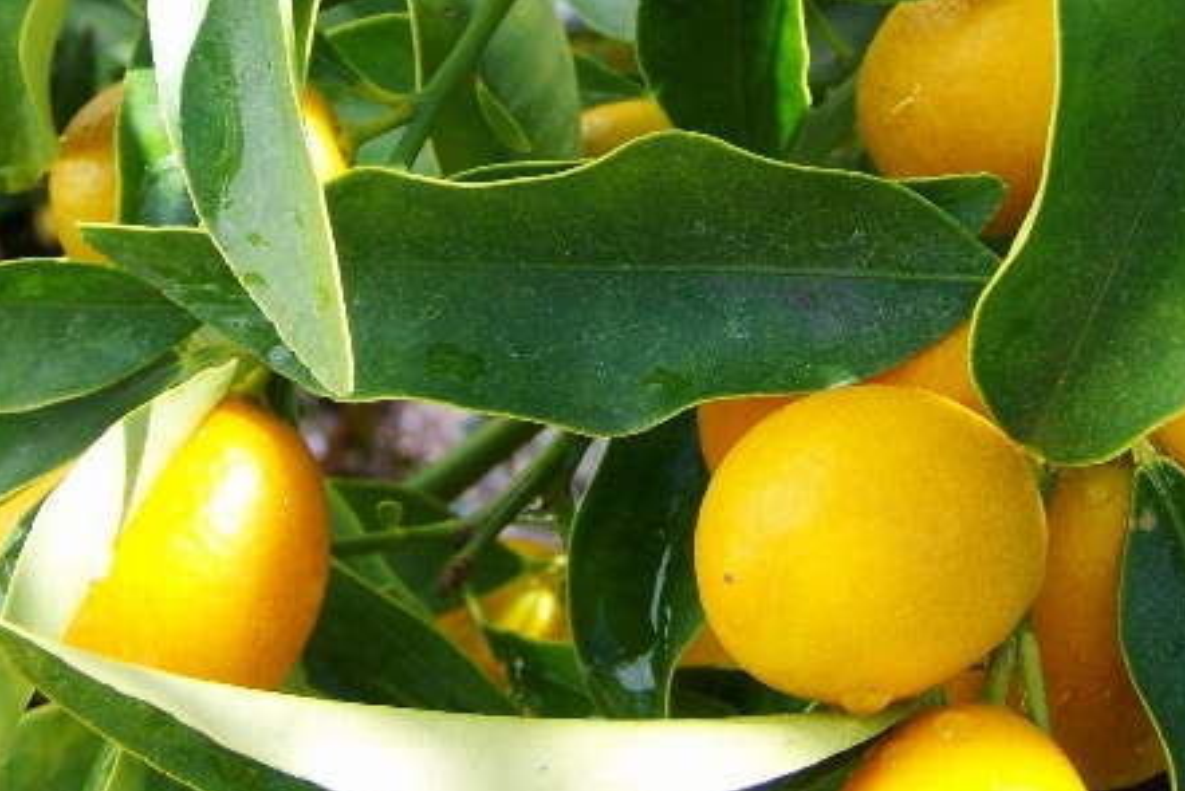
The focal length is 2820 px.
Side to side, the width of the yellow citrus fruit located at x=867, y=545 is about 2.8cm.
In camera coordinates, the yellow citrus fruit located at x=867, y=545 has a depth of 22.1cm.
